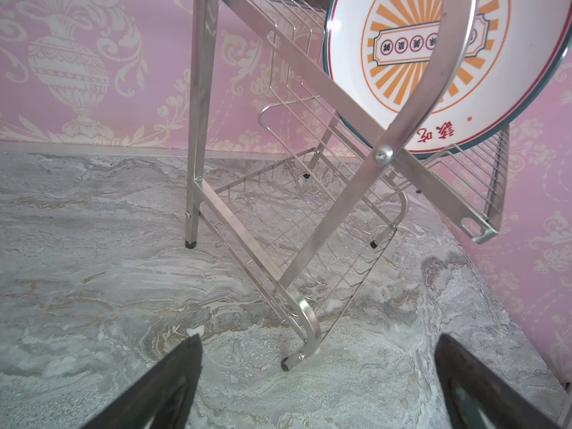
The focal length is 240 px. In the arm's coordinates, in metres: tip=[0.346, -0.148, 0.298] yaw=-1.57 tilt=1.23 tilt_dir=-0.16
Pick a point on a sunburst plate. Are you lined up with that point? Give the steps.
Sunburst plate: pixel (498, 74)
Going straight down, the gripper lands at: (214, 412)
Offset right in the image ≈ 0.128 m
Offset up in the image ≈ 0.187 m
Image right, in the arm's axes = (cos(yaw), sin(yaw)) = (cos(-1.57), sin(-1.57)) = (0.001, -1.000)
Image up, in the arm's axes = (-sin(yaw), cos(yaw)) = (1.000, 0.001)
Move = offset right × image right + offset up × image up = 0.128 × (0.001, -1.000) + 0.187 × (1.000, 0.001) = (0.187, -0.128) m
Goal = tip + move = (0.346, -0.148) + (0.187, -0.128) = (0.533, -0.276) m
Distance to move = √(0.187² + (-0.128)²) = 0.227 m
Lined up (within 0.02 m)? 0.227 ≥ 0.02, so no
